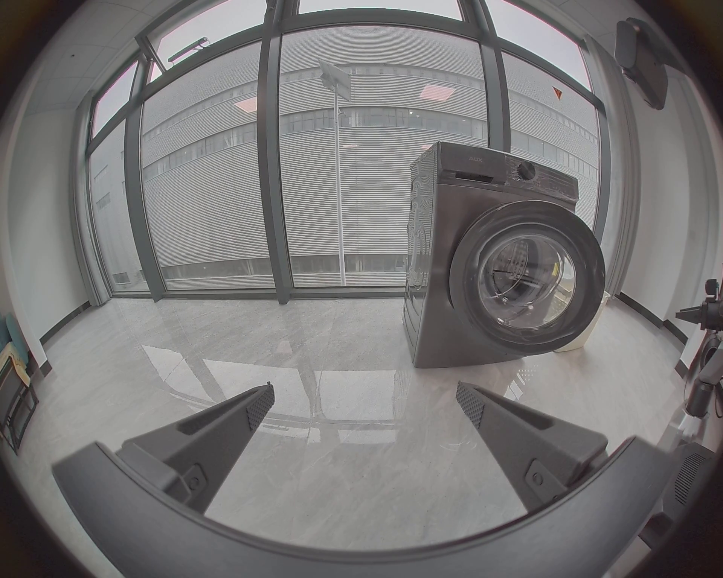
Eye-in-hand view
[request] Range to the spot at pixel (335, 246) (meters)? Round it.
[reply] 1.33 m
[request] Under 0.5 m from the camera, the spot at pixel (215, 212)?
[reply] No
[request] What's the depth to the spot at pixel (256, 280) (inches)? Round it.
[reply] 56 in
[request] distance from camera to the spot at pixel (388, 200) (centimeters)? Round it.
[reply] 119 cm
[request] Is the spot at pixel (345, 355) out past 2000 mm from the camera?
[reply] No
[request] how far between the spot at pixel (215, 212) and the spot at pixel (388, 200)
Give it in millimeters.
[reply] 1252 mm
